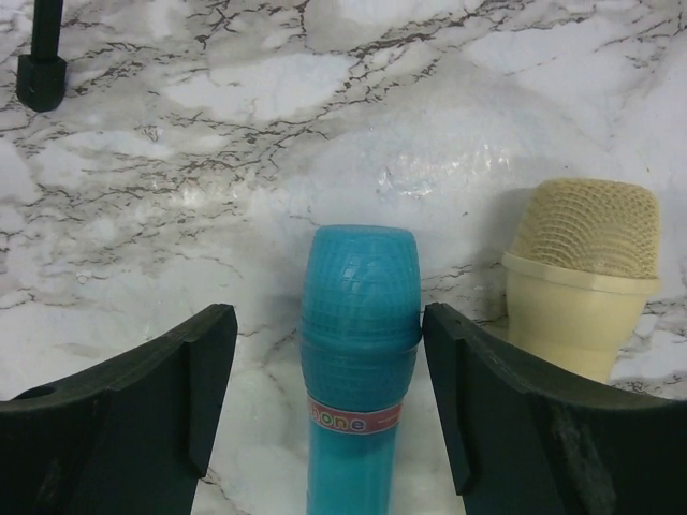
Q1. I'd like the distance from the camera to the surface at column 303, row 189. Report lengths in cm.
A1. 17.5

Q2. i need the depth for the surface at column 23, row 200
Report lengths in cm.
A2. 17.8

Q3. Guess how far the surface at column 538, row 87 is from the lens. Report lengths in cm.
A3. 16.8

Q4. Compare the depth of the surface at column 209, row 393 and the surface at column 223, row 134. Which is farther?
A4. surface at column 223, row 134

